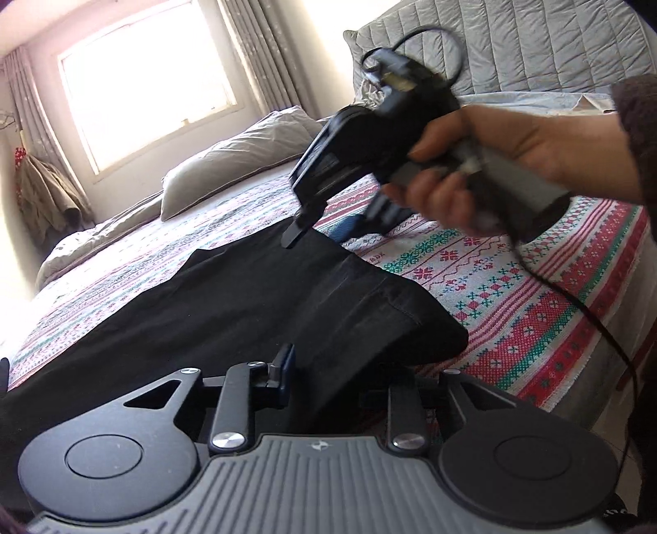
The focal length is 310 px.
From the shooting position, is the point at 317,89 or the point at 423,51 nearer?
the point at 423,51

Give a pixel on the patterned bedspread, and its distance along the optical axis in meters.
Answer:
[513, 312], 0.148 meters

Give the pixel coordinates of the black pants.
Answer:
[230,304]

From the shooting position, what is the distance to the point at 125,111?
1886mm

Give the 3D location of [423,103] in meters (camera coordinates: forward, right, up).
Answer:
(0.177, 0.073, 0.124)

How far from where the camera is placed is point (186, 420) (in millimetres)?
74

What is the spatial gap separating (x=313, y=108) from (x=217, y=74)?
935 millimetres

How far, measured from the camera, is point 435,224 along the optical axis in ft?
0.85

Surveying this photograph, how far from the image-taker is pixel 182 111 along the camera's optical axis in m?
2.12

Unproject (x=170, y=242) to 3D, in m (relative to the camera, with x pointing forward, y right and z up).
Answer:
(0.564, -0.298, 0.079)

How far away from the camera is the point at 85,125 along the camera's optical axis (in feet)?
5.71

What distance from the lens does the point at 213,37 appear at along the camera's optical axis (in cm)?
190.5

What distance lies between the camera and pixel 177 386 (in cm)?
8.7

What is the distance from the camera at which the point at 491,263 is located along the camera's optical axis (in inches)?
7.48

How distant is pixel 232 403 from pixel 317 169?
16.8 cm

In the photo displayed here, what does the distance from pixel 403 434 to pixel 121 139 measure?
2.80 metres

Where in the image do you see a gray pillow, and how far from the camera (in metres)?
(230, 164), 0.914 metres

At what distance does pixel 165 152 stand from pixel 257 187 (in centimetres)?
193.8

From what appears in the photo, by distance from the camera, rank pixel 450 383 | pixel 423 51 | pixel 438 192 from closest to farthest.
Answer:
pixel 450 383, pixel 438 192, pixel 423 51

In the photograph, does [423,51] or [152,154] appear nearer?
[423,51]
